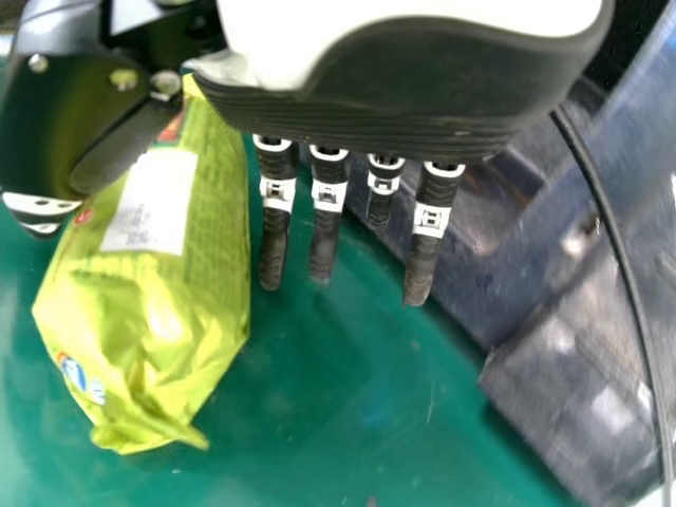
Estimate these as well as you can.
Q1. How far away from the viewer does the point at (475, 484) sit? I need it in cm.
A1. Maybe 14.0 cm.

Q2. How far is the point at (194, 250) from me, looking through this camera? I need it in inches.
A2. The point at (194, 250) sits about 3.4 in away.

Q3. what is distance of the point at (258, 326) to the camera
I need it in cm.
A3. I'd estimate 14.3 cm.

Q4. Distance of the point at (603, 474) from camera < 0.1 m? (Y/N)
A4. N.

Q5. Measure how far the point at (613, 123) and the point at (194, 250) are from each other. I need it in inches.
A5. Just about 6.7 in.

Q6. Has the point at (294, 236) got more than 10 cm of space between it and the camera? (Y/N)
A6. Y.

